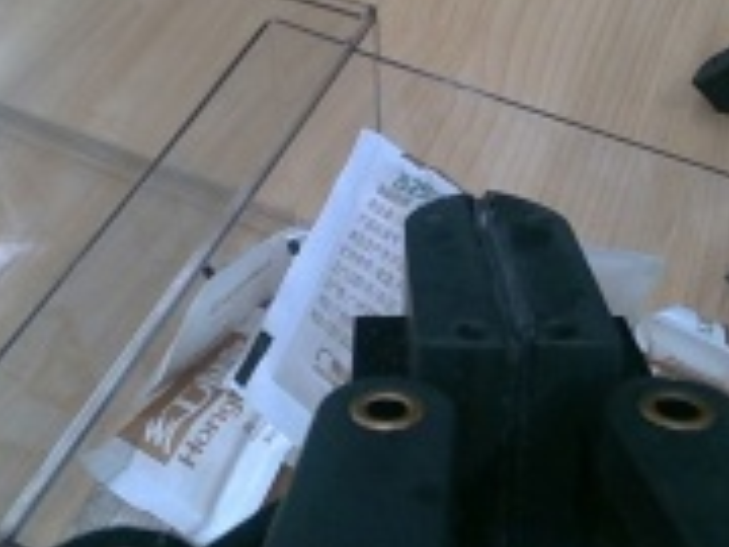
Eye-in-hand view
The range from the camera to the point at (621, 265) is 0.230 meters.
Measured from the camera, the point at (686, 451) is 0.067 meters away.
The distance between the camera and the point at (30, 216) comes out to 0.329 meters.
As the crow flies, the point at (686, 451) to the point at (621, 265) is 0.170 meters.
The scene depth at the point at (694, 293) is 0.241 meters.
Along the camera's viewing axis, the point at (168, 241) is 0.202 meters out.
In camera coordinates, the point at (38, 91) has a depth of 0.361 meters.
